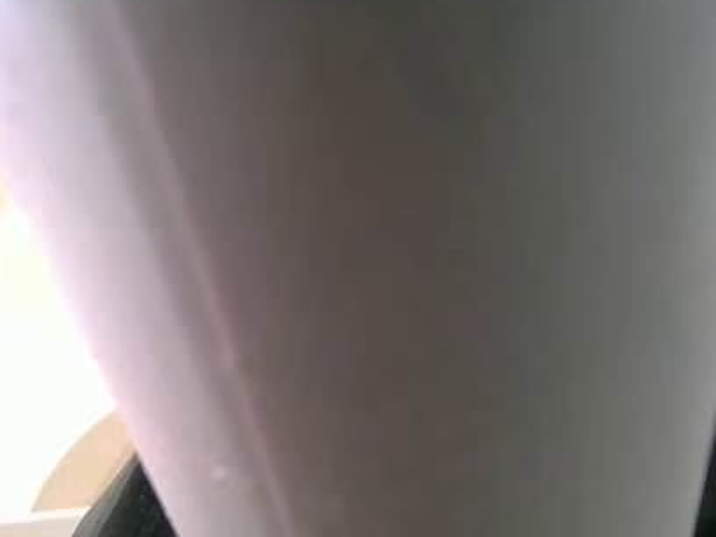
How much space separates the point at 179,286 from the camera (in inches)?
1.94

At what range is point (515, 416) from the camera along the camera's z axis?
0.052 metres

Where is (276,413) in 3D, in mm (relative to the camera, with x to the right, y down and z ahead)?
(-6, 11, 52)

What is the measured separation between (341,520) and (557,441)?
0.018 m

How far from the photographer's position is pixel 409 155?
0.142ft

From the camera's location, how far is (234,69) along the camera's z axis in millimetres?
42

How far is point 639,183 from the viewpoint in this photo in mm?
46

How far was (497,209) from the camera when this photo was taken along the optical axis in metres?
0.045

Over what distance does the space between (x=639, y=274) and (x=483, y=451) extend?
0.68 inches

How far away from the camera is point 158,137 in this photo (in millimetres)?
45

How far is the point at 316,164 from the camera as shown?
1.72 inches

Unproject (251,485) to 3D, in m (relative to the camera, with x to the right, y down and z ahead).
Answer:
(-0.008, 0.017, 0.056)

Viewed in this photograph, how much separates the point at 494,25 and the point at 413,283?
0.65 inches
